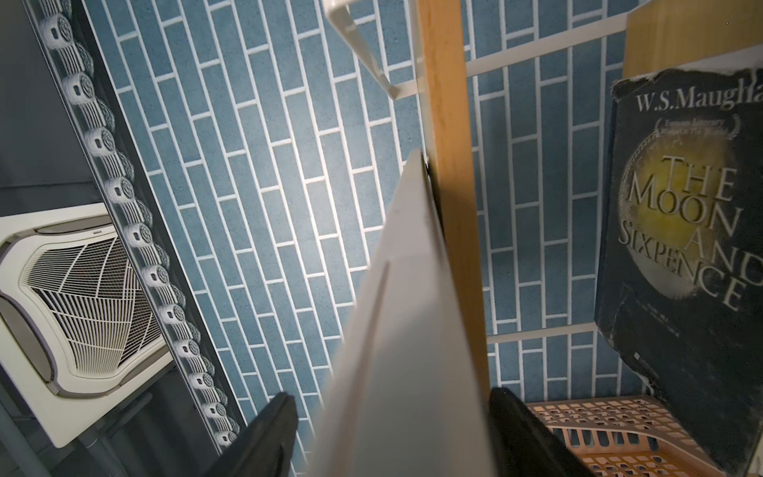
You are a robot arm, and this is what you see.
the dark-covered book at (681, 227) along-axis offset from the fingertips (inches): 3.9
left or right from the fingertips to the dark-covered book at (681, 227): right
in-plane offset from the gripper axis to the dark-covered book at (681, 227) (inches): 7.5 to the right / 0.8 up
